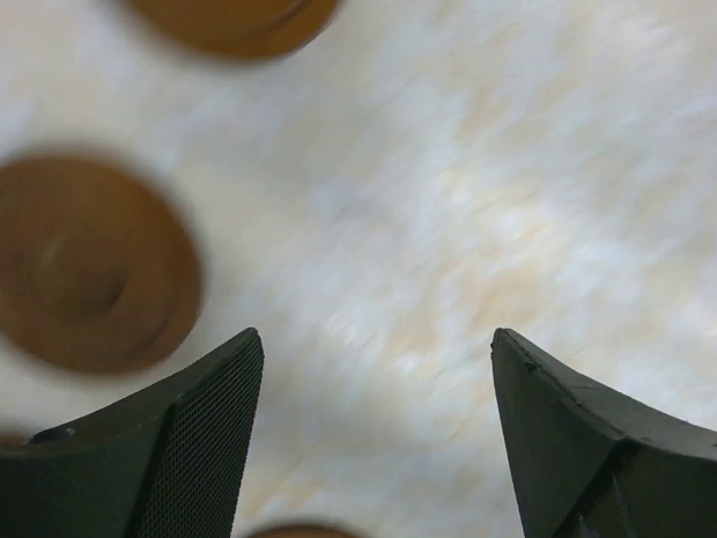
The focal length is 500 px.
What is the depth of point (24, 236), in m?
0.22
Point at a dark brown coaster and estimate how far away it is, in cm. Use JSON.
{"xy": [78, 259], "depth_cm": 22.3}
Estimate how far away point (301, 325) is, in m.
0.24
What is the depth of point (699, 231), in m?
0.24
